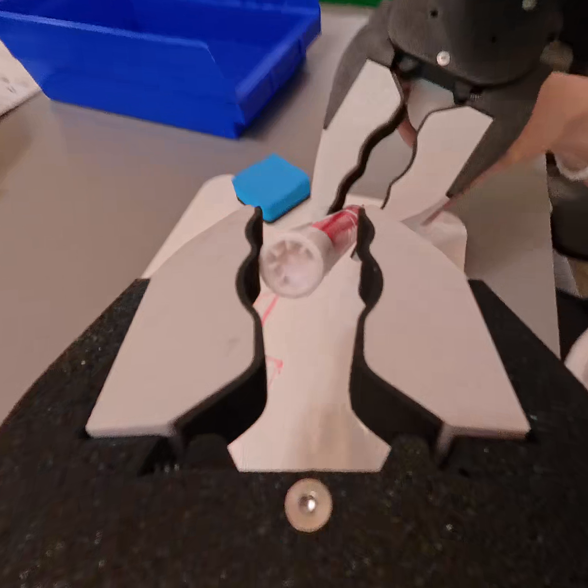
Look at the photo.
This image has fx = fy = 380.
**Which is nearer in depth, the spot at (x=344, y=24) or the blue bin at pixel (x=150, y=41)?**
blue bin at pixel (x=150, y=41)

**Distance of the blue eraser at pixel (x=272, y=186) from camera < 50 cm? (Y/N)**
Y.

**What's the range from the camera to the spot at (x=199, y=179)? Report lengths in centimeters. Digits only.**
35.4

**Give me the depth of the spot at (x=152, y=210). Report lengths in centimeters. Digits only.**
33.8

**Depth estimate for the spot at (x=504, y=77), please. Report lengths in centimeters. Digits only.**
15.6

